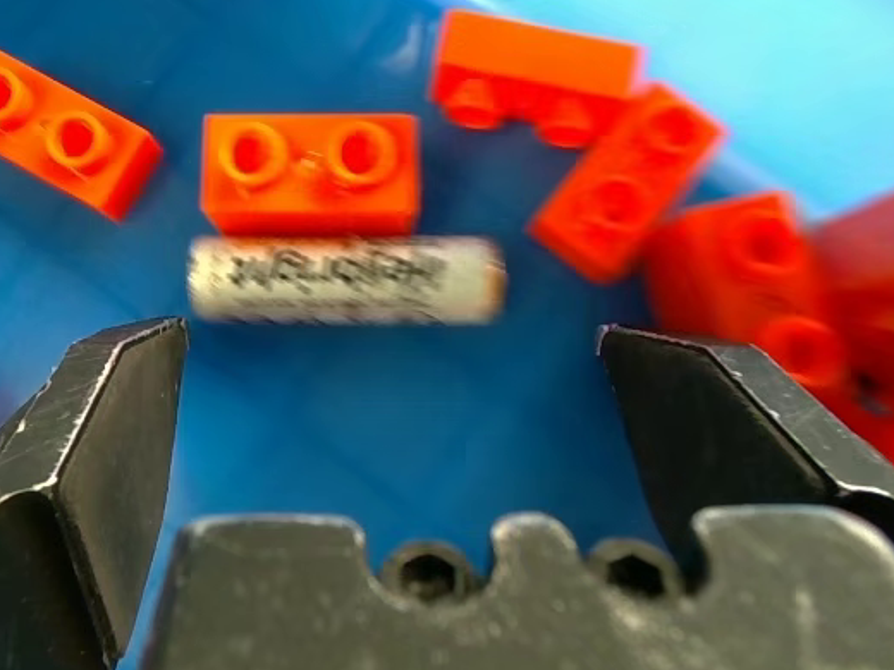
**To slide the orange brick seen at [21, 114] away from the battery seen at [437, 280], which way do I push it, right or left, from the camera's view?**
Left.

**Turned a quarter turn clockwise, would the orange brick seen at [21, 114] sit above the battery seen at [437, 280] in the picture?**
Yes.

**If you spun the picture half a turn, which of the orange brick seen at [21, 114] or the larger orange block seen at [599, 217] would sit higher in the frame?**
The larger orange block.

